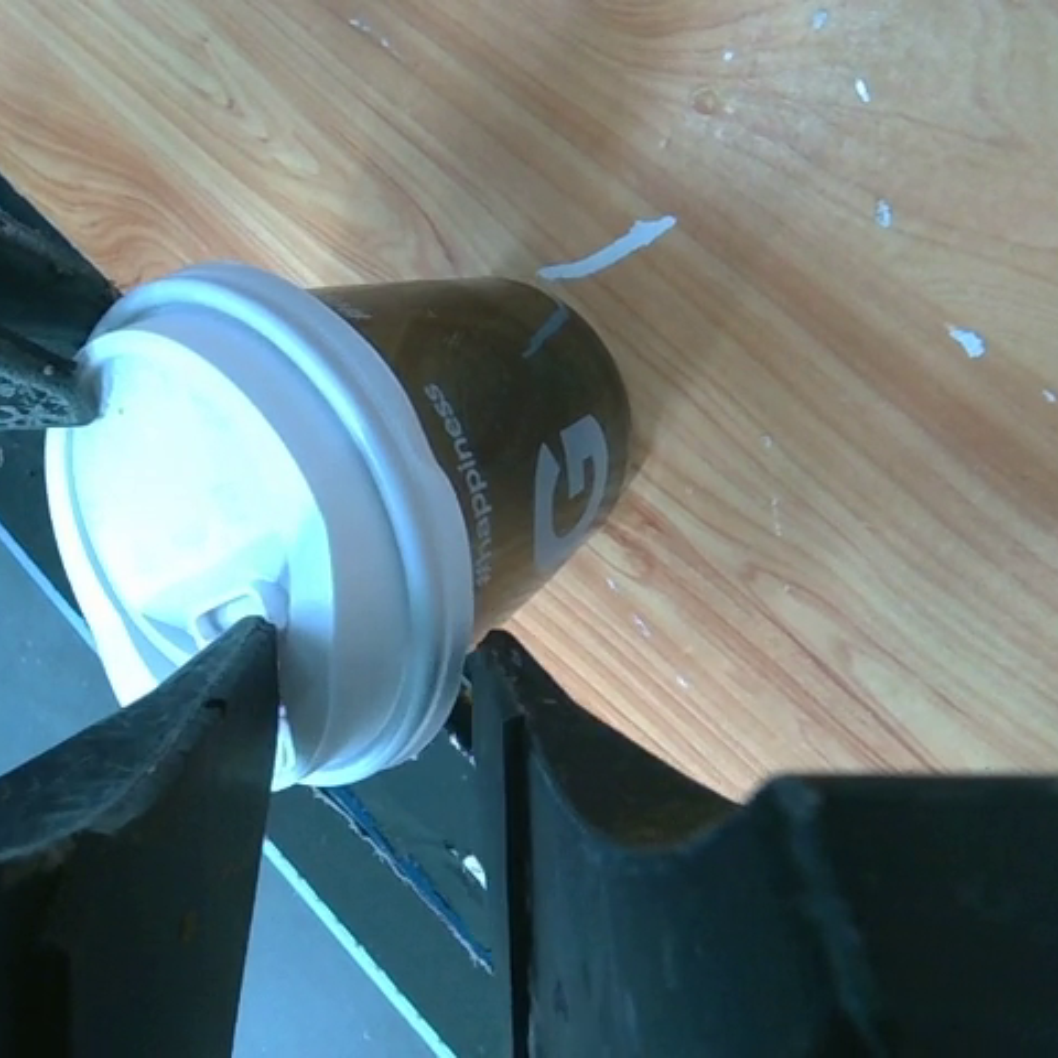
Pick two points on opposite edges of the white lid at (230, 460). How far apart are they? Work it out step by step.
True size: about 8.1 cm
Edge pixels: (157, 280), (359, 779)
Size in the image = sqrt((359 - 157)^2 + (779 - 280)^2) = 538 px
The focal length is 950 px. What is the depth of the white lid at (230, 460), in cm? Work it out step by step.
Depth = focal length * true size / size in the image = 950 * 8.1 / 538 = 14.3 cm
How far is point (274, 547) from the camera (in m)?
0.134
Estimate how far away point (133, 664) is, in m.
0.166
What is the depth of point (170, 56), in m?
0.261
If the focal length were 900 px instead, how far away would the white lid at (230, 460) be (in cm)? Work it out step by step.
Depth = focal length * true size / size in the image = 900 * 8.1 / 538 = 13.6 cm
